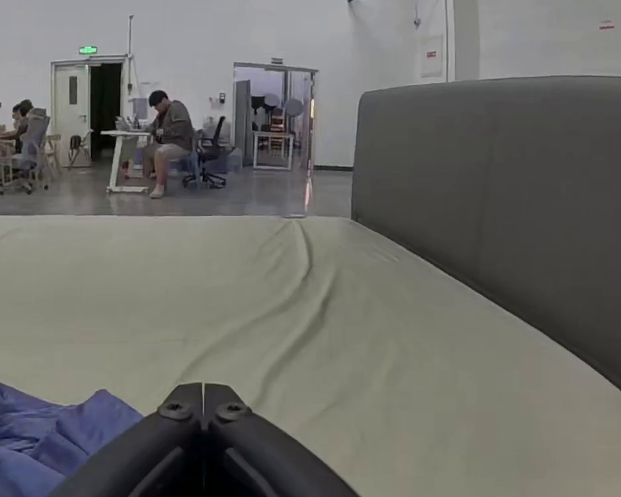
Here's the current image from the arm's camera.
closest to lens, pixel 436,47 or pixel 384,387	pixel 384,387
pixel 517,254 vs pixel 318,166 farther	pixel 318,166
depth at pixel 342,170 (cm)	792
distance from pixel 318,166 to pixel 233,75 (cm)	252
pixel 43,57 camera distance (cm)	493
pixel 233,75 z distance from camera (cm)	646
